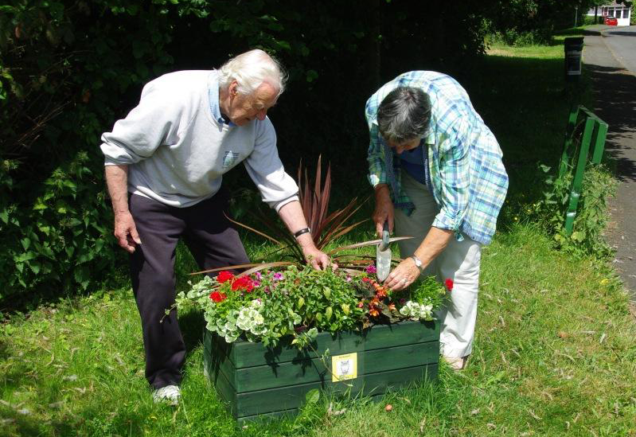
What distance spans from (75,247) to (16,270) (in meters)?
0.41

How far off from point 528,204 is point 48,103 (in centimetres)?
457

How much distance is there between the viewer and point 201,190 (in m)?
3.28

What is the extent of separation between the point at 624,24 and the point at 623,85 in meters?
60.8

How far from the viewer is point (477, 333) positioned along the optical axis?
13.8ft

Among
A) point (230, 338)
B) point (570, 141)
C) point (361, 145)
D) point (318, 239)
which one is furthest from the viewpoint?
point (361, 145)

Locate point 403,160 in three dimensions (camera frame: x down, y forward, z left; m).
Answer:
(-0.32, 3.58, -0.46)

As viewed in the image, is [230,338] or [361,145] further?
[361,145]

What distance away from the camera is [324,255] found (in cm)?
338

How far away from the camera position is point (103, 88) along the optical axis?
4.45 metres

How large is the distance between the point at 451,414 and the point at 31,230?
2.81m

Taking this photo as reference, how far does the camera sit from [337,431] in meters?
3.13

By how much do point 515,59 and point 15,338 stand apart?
24.0 meters

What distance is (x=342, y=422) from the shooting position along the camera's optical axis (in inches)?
126

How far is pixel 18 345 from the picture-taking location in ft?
13.1

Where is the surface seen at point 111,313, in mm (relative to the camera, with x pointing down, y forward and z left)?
(641, 4445, 1401)

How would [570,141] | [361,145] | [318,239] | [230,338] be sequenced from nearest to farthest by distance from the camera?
1. [230,338]
2. [318,239]
3. [570,141]
4. [361,145]

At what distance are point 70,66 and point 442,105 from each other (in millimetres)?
2499

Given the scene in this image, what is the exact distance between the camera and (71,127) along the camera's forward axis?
14.1 ft

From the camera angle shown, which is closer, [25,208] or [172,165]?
[172,165]

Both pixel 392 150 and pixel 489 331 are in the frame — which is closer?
pixel 392 150

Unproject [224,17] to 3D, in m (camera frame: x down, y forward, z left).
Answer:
(-1.46, 4.78, 0.68)

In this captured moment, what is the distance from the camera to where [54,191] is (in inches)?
167
